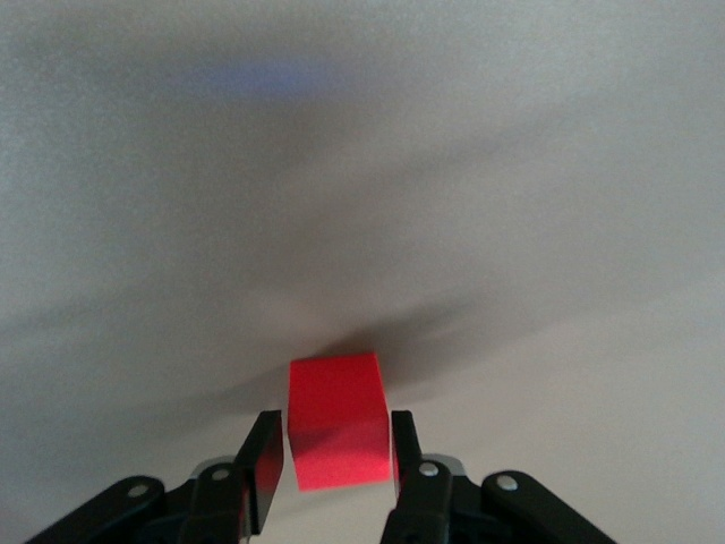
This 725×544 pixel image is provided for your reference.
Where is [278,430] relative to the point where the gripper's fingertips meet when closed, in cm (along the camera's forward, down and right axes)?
(-1.2, -0.6, -1.9)

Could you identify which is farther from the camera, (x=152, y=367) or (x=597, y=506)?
(x=597, y=506)

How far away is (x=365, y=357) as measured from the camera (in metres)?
0.179

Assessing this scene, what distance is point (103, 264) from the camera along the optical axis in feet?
0.479

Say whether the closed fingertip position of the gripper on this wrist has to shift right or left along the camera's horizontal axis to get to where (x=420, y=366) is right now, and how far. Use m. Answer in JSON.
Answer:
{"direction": "right", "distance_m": 0.035}

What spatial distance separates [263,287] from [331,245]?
0.030 meters

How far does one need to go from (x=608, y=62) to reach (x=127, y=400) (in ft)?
0.696

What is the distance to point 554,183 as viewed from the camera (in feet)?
0.493

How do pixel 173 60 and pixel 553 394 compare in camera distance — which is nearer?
pixel 173 60

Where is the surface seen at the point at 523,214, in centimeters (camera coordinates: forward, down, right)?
(15.6, -2.1, 5.6)

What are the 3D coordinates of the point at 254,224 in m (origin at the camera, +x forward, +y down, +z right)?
(0.145, -0.016, -0.037)

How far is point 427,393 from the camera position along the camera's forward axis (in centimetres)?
19.7

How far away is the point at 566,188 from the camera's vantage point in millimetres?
152

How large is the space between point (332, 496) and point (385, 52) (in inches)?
8.29

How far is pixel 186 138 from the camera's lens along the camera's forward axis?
0.422 ft

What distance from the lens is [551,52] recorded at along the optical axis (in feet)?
0.420

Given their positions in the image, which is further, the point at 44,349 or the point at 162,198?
the point at 44,349

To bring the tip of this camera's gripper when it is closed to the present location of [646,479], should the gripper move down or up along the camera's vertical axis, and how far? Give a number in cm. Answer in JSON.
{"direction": "down", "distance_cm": 6.3}

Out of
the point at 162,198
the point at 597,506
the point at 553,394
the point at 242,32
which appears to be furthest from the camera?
the point at 597,506

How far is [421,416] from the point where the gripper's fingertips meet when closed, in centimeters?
5.6

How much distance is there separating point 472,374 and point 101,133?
0.165 metres

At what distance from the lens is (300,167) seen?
5.40 inches

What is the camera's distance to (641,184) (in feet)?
0.507

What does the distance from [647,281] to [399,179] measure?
4.55 inches

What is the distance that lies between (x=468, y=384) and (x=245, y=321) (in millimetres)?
102

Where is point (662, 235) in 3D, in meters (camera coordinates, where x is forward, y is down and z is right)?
(0.167, -0.015, 0.114)

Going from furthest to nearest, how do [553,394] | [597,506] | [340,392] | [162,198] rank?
1. [597,506]
2. [553,394]
3. [340,392]
4. [162,198]
